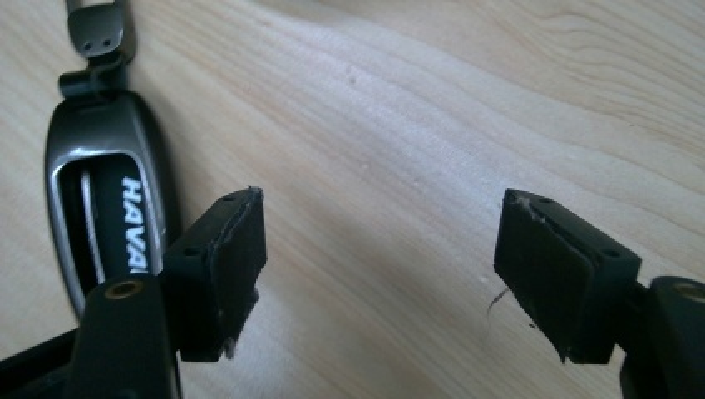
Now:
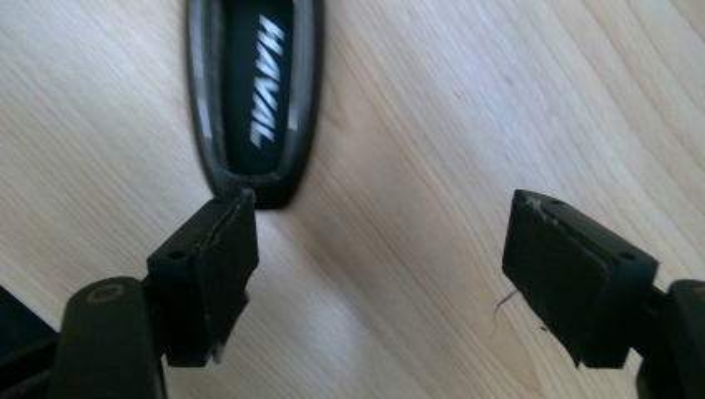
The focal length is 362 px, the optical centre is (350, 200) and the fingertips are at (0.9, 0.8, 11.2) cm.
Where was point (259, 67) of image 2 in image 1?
[127, 221]
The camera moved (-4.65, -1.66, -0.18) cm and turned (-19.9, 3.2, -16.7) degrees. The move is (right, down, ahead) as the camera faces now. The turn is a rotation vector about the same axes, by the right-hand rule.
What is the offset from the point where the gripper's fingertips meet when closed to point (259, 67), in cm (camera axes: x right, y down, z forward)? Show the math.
In image 1: (127, 221)
Lens distortion: small
Corrected for the turn = (127, 221) rotated by (19.9, -3.2, 16.7) degrees = (103, 14)
Disparity in x = 103 - 259 = -156 px
Pixels from centre = 103 - 350 = -247 px
Depth = (focal length * move right - pixels from centre * move ahead) / disparity = (362 * (-4.65) - (-247) * (-0.18)) / (-156) = (-1683.3 - 44.46) / (-156) = -1727.76 / (-156) = 11.1 cm
Right of the camera = (x - centre x) * depth / focal length = (259 - 350) * 11.1 / 362 = -2.8 cm
Down from the camera = (y - centre y) * depth / focal length = (67 - 200) * 11.1 / 362 = -4.1 cm
Offset = (right, down, depth) - fingertips = (-2.8, -4.1, 11.1) - (0.9, 0.8, 11.2) = (-3.7, -4.9, -0.1) cm
Would the fingertips close on that exact spot? no
